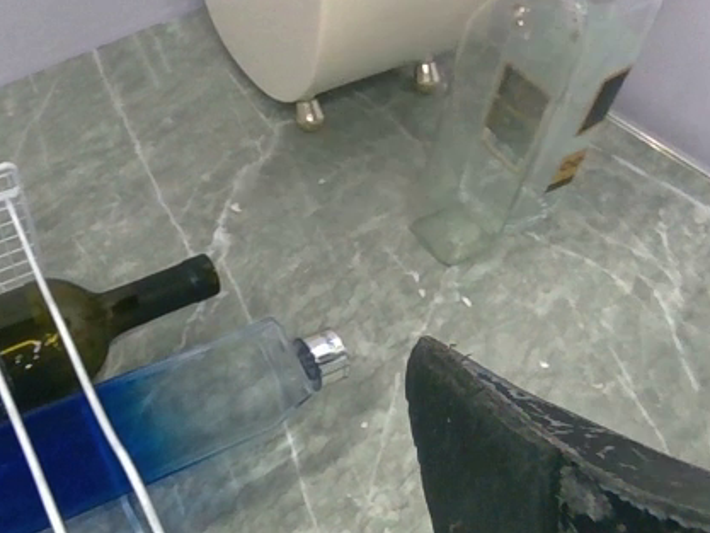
The blue bottle @ column 164, row 419 lies at roughly 15.0 in from the camera.
Measured from the camera, the farther of pixel column 92, row 394 and pixel column 223, row 482 is pixel column 223, row 482.
Measured in 3D, the distance from pixel column 613, row 166 to the blue bottle @ column 164, row 419 is 18.0 in.
